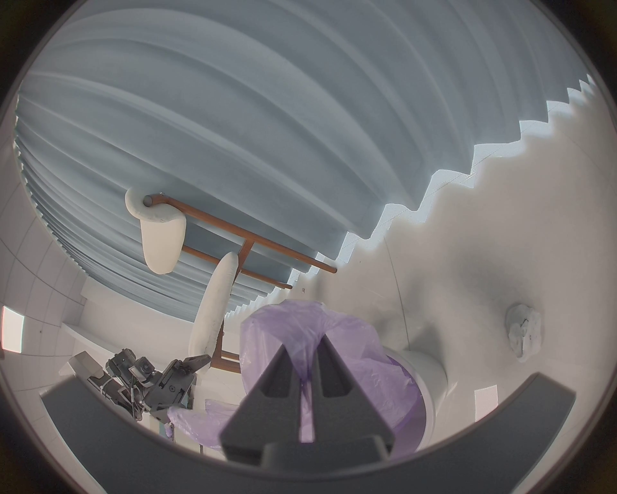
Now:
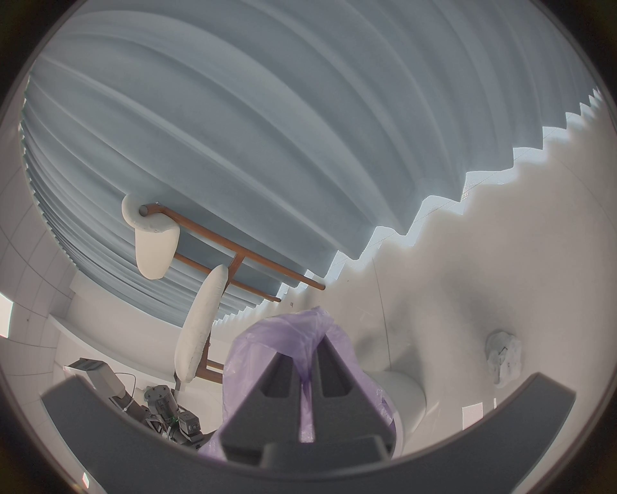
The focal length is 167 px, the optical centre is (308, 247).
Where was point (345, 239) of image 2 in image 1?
[356, 218]
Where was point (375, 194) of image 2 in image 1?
[385, 168]
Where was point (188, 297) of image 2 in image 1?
[199, 291]
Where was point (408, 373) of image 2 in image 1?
[428, 351]
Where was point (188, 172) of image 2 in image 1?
[191, 160]
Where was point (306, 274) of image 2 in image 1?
[317, 257]
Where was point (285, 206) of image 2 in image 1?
[292, 187]
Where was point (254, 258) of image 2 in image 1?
[264, 243]
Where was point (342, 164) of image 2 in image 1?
[349, 138]
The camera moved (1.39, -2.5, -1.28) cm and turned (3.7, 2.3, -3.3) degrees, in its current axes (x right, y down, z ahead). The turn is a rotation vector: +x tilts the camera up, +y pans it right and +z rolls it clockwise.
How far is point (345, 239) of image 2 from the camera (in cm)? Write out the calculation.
Match in image 1: (356, 218)
Lens distortion: small
With the camera's turn undone = (356, 218) rotated by (-3.7, -2.3, 3.3) degrees = (350, 232)
Shift in y = 232 − 239 = -7 px, too small to triangulate
Depth by eye ≈ 58.2 cm
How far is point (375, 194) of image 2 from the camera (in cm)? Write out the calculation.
Match in image 1: (385, 168)
Lens distortion: too large to triangulate
Depth by eye ≈ 42.7 cm
